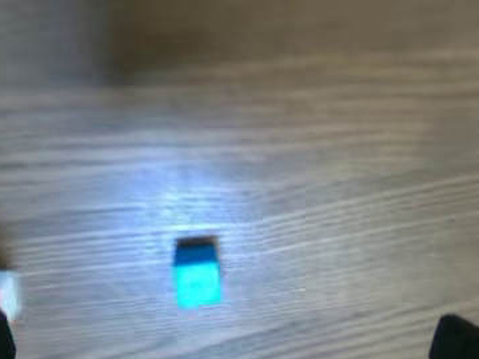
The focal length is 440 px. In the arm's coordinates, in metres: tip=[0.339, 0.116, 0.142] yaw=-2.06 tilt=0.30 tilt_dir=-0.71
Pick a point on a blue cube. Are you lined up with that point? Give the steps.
Blue cube: at (198, 274)
Going straight down, the gripper lands at: (204, 197)
Error right in the picture ≈ -0.003 m
Error up in the picture ≈ -0.039 m
Picture right, in the arm's axes = (cos(yaw), sin(yaw)) = (cos(-2.06), sin(-2.06)) = (-0.470, -0.883)
Picture up, in the arm's axes = (-sin(yaw), cos(yaw)) = (0.883, -0.470)
Move = error right · picture right + error up · picture up = -0.003 · (-0.470, -0.883) + (-0.039) · (0.883, -0.470) = (-0.033, 0.021) m
New position = tip + move = (0.339, 0.116) + (-0.033, 0.021) = (0.306, 0.137) m
Length of the move = √((-0.033)² + 0.021²) = 0.039 m
Lined up (within 0.02 m)? 0.039 ≥ 0.02, so no
